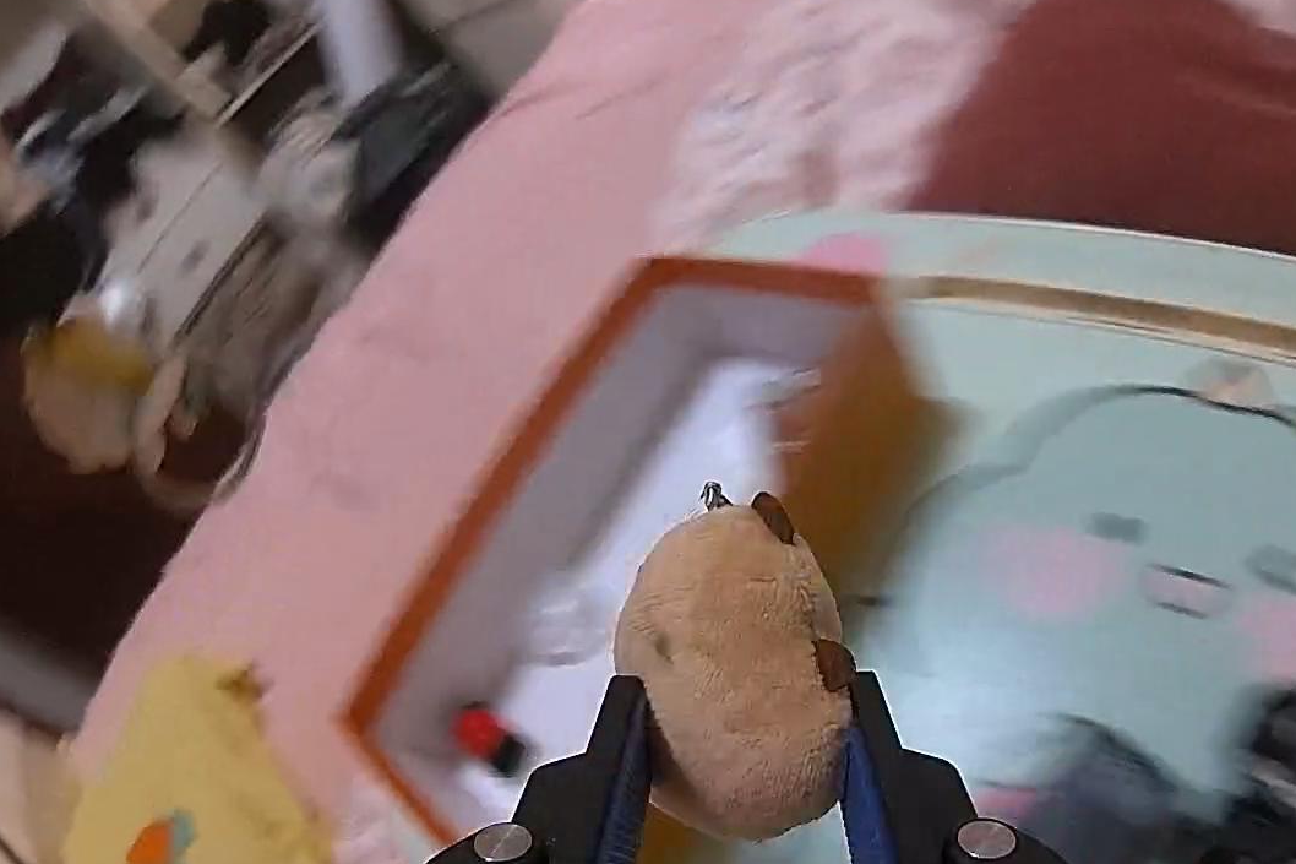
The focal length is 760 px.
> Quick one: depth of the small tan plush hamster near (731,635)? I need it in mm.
111 millimeters, roughly.
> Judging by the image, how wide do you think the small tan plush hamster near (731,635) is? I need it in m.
Somewhere near 0.032 meters.
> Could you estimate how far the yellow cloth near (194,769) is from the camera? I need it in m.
Approximately 0.497 meters.
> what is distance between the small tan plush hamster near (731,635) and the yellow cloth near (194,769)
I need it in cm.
About 64.8 centimeters apart.
